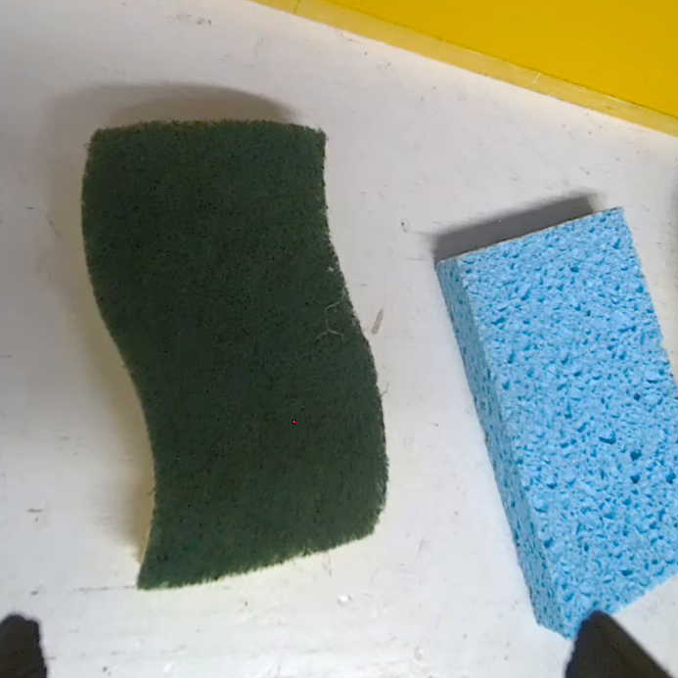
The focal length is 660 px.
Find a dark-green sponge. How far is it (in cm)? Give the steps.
Location: (230, 345)
Opposite edges: (122, 360), (358, 323)
Size in the image = sqrt((358 - 122)**2 + (360 - 323)**2) = 239 px
True size ~ 6.5 cm
Distance = focal length * true size / size in the image = 660 * 6.5 / 239 = 17.9 cm
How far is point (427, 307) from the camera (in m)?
0.223
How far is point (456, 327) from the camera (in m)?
0.222
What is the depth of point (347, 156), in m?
0.220
